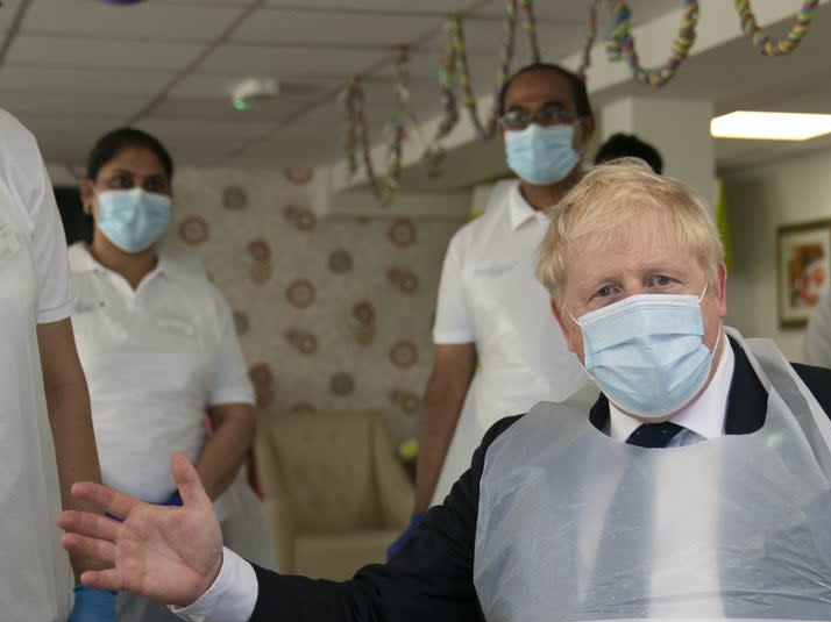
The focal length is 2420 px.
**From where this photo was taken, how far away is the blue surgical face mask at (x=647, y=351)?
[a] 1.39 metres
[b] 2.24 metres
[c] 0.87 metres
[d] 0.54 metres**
b

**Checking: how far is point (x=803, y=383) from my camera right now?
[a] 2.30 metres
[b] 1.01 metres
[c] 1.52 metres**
a

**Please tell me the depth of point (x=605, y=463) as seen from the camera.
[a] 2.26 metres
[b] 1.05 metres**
a

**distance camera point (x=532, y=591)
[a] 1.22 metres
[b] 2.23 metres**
b

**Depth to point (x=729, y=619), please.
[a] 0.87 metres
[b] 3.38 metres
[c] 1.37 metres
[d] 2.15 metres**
d

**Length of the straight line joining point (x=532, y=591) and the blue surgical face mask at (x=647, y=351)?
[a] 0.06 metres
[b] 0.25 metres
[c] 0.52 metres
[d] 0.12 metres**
b

